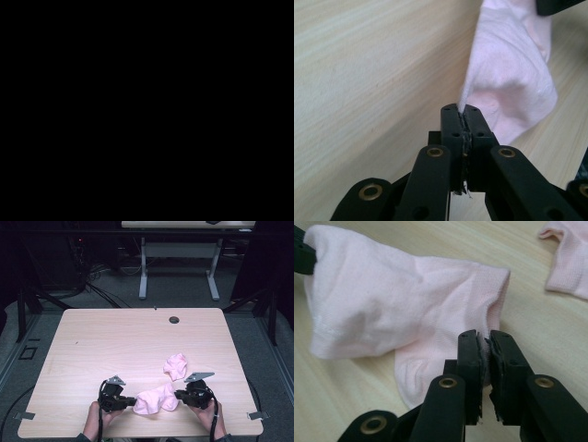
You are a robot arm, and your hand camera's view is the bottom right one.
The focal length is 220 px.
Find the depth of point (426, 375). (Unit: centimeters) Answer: 11.3 centimeters.
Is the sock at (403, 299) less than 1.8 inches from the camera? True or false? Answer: False.
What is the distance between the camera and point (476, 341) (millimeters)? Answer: 92 millimeters.
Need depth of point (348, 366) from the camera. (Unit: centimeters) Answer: 16.1 centimeters.
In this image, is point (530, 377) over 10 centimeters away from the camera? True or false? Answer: False.
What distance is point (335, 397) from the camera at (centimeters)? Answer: 15.4 centimeters.
